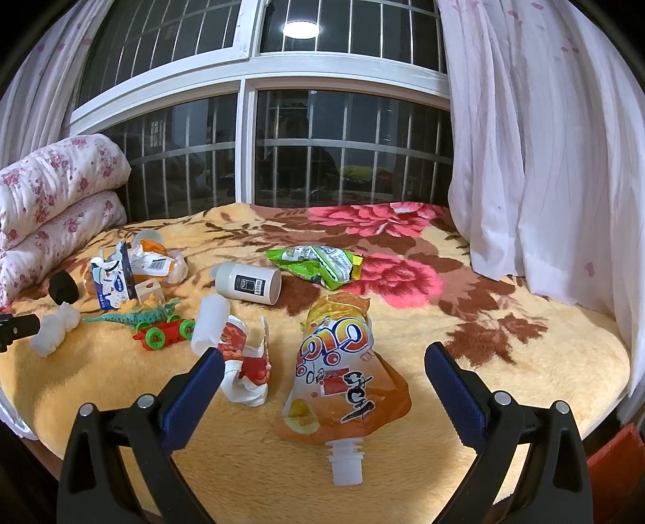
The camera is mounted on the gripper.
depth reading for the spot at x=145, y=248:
32.4 cm
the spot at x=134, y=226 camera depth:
56.1 cm
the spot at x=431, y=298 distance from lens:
33.9 cm
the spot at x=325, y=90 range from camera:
55.4 cm
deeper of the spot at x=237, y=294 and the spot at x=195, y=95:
The spot at x=195, y=95
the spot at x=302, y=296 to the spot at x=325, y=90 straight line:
60.3 cm
